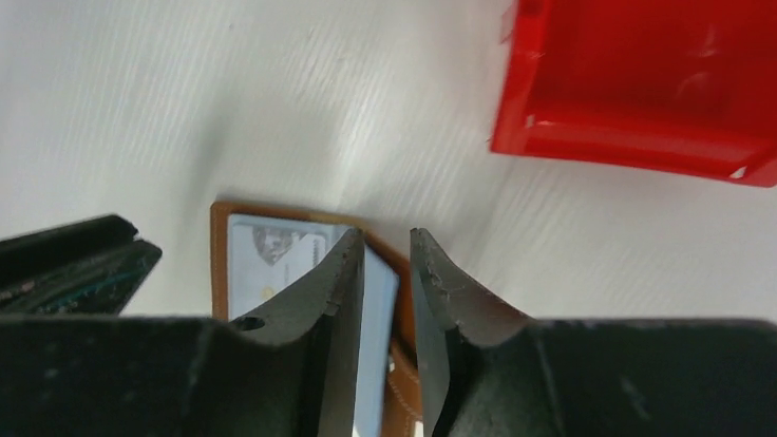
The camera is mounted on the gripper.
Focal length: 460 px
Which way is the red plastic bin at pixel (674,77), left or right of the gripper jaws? right
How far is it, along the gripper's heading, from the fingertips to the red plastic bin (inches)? 3.7 inches
